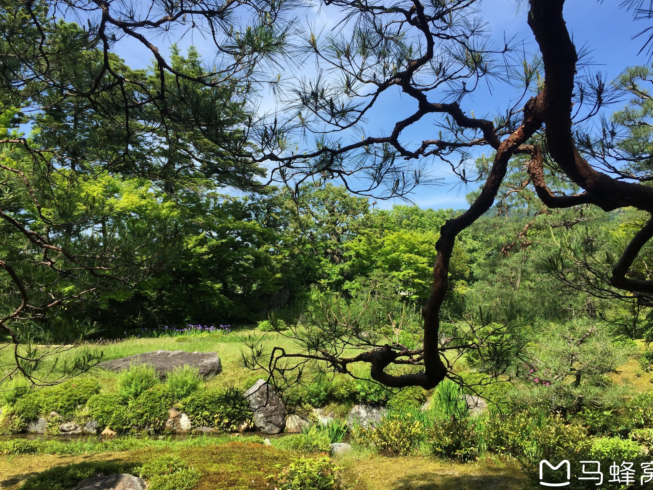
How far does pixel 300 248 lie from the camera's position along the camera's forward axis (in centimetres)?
1784

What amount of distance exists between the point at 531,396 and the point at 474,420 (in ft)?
2.84

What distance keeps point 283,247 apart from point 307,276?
235 cm

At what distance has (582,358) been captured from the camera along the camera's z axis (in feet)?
17.0

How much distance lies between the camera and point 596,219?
27.9ft

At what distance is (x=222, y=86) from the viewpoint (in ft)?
7.98

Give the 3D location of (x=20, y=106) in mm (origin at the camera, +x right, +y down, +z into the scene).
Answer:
(-2232, -1011, 2887)

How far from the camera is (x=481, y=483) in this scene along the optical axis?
13.0 ft

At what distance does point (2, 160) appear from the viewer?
308 cm

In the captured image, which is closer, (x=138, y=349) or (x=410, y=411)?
(x=410, y=411)

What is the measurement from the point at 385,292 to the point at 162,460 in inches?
139

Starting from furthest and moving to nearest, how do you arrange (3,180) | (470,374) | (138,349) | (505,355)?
(138,349) > (470,374) > (3,180) > (505,355)

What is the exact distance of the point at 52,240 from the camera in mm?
3457

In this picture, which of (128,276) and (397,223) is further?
(397,223)

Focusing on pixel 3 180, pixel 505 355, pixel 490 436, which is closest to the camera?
pixel 505 355

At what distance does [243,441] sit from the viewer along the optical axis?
5793mm

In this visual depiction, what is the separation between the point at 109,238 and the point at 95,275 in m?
0.39

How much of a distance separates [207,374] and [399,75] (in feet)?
26.1

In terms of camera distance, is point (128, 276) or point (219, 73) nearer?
point (219, 73)

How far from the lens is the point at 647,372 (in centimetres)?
702

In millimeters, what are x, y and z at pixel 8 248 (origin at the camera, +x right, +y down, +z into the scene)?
(-2713, 28, 3381)

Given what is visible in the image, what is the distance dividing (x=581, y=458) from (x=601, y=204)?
3070mm

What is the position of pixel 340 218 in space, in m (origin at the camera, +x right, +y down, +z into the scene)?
(0.66, -1.24, 18.58)
